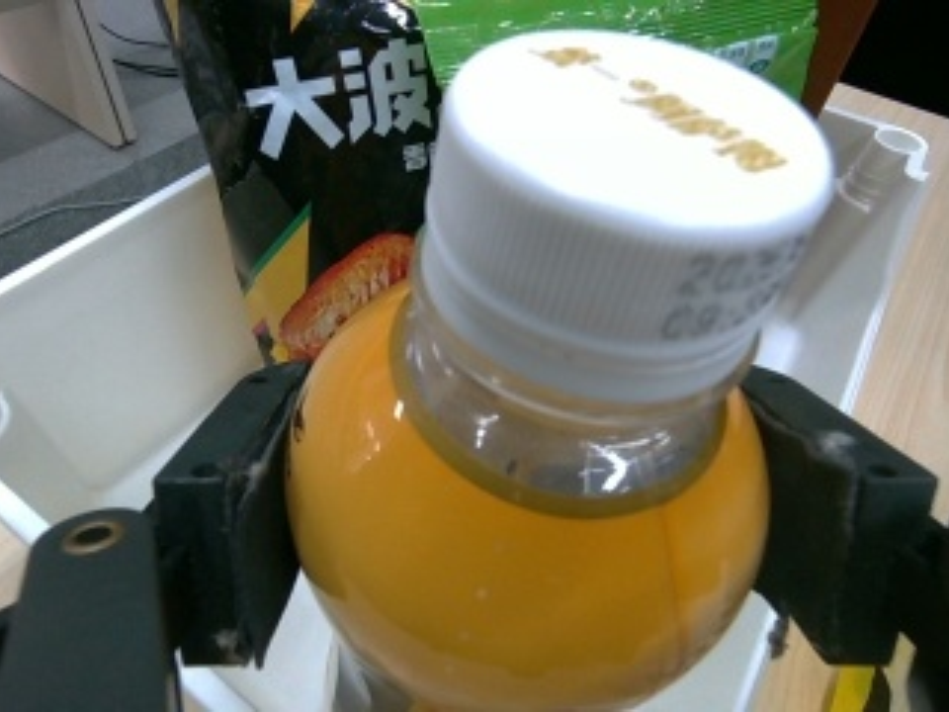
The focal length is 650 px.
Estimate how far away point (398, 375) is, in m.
0.070
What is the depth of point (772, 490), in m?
0.083
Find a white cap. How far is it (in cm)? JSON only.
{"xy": [630, 194], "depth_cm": 4.5}
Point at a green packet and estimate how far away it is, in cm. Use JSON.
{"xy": [760, 34], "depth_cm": 16.7}
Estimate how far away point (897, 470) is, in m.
0.070
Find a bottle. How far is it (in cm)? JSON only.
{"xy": [529, 476], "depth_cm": 6.3}
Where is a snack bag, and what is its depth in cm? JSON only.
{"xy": [306, 72], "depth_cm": 15.1}
